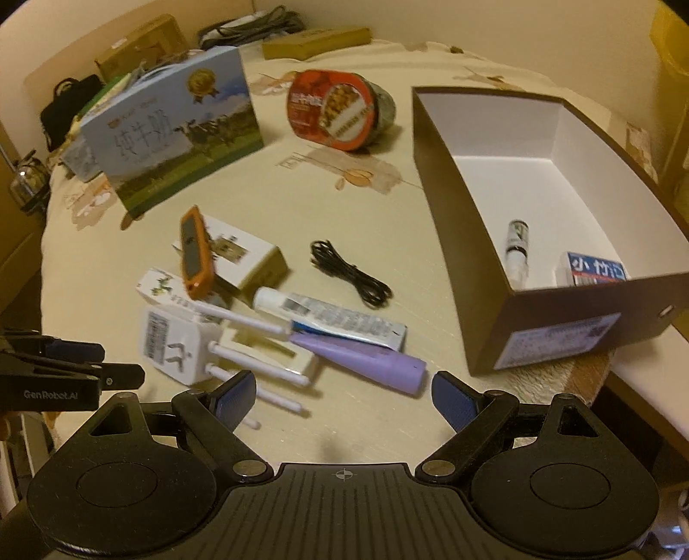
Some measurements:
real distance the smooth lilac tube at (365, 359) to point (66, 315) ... 46.6 cm.
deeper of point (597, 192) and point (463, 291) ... Point (597, 192).
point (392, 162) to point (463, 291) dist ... 27.5 cm.
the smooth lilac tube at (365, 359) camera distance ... 24.8 cm.
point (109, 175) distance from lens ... 39.1 cm.
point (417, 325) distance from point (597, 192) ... 32.6 cm.
